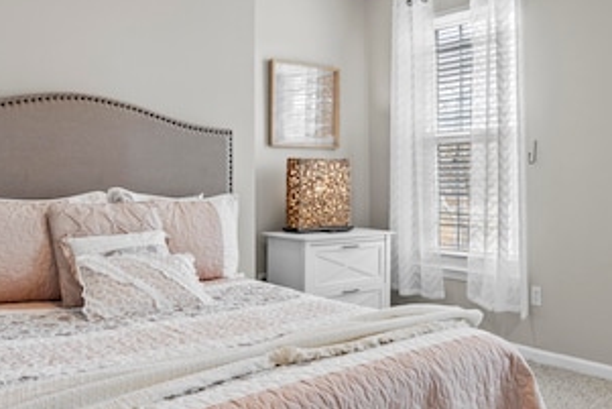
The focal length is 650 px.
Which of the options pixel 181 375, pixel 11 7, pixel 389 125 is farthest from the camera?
pixel 389 125

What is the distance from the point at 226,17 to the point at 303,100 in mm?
946

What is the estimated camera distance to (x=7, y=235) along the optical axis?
260 cm

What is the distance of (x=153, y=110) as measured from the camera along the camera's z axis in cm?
346

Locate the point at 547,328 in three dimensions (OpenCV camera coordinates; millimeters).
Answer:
(1408, 718, 3660)

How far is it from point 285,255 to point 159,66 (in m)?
1.31

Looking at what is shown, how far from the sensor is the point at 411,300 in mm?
4488

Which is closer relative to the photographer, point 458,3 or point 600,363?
point 600,363

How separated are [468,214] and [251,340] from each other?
2451mm

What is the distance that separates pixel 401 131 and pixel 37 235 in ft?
8.23

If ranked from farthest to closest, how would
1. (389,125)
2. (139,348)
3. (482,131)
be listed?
1. (389,125)
2. (482,131)
3. (139,348)

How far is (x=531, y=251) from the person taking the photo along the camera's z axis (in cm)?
373

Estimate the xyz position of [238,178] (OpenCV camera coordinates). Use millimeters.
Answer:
(-368, -155, 3786)

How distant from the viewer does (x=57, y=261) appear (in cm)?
263

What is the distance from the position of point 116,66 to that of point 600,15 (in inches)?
100.0

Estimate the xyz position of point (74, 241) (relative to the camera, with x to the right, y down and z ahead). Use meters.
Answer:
(-0.86, 0.13, 2.58)

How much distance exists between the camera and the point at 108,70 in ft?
10.9

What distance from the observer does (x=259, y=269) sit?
14.0ft

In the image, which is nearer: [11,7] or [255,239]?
[11,7]

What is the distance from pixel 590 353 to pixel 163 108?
265cm

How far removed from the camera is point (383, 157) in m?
4.76

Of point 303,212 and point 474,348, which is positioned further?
point 303,212

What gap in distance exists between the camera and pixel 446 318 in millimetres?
2028
